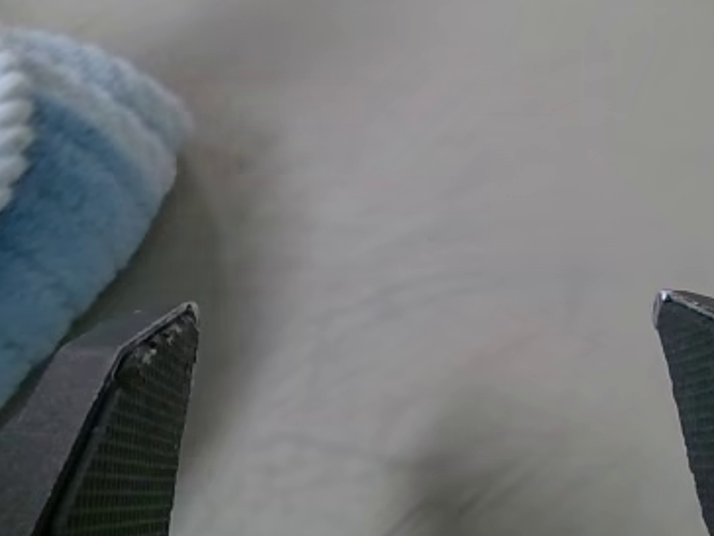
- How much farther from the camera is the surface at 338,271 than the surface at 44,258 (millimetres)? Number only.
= 23
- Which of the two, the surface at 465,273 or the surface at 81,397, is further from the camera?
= surface at 465,273
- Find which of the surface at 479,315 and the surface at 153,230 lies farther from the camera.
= surface at 153,230
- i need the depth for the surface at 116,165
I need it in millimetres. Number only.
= 149
